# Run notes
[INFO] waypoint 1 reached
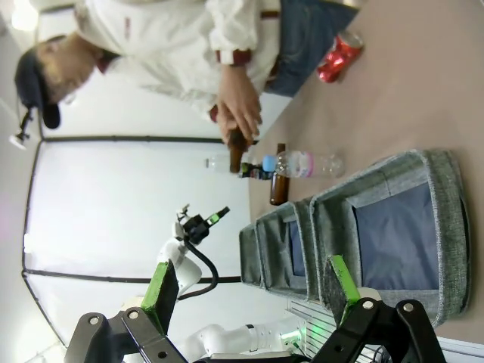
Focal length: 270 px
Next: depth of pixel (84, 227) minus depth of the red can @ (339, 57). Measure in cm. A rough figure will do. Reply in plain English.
by 100 cm
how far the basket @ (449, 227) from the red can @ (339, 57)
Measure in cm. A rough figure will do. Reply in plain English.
Close to 39 cm.
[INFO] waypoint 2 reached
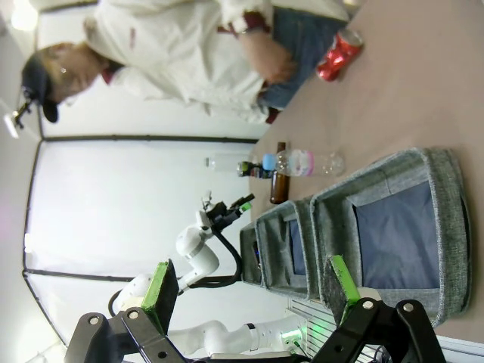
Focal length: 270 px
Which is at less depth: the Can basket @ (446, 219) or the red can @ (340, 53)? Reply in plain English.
The Can basket is closer.
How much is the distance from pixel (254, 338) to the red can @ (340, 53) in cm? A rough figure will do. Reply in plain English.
My estimate is 99 cm.
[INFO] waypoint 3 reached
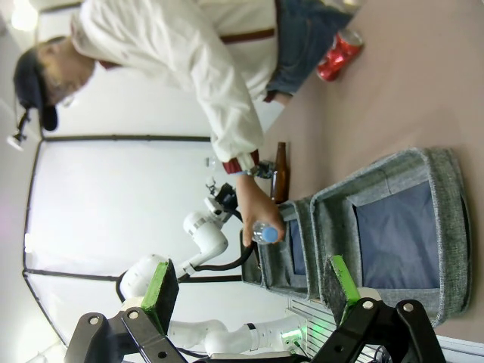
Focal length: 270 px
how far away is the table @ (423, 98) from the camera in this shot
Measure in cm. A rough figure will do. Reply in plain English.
The depth is 33 cm.
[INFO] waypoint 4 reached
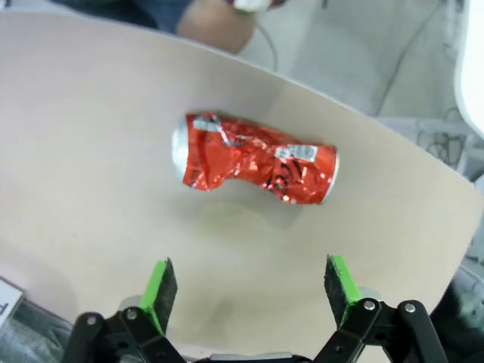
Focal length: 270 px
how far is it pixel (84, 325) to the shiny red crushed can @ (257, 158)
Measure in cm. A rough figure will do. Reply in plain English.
The distance is about 15 cm.
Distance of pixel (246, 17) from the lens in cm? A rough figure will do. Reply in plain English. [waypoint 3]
About 59 cm.
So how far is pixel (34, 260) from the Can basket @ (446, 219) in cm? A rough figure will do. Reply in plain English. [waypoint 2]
Just about 196 cm.
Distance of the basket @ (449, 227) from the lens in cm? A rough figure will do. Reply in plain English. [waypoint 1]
The depth is 25 cm.
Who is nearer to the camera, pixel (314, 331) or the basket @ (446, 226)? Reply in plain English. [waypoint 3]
The basket @ (446, 226) is closer.
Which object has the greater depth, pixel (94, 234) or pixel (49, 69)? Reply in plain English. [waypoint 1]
The farther one is pixel (94, 234).
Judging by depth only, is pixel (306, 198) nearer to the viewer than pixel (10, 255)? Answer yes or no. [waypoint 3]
Yes.
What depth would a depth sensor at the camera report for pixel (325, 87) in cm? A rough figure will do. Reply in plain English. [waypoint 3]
I'd estimate 62 cm.
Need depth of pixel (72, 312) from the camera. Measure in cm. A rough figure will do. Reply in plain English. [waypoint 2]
139 cm or so.
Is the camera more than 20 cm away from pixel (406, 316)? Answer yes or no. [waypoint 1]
No.
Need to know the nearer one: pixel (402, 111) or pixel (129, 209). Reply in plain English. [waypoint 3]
Pretty sure it's pixel (402, 111).
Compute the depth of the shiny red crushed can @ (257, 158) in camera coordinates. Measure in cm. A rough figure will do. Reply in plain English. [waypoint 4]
I'd estimate 20 cm.
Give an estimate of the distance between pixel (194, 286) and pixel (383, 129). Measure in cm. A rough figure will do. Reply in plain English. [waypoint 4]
I get 25 cm.
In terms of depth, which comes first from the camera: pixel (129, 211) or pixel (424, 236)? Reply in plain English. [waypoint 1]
Pixel (424, 236).
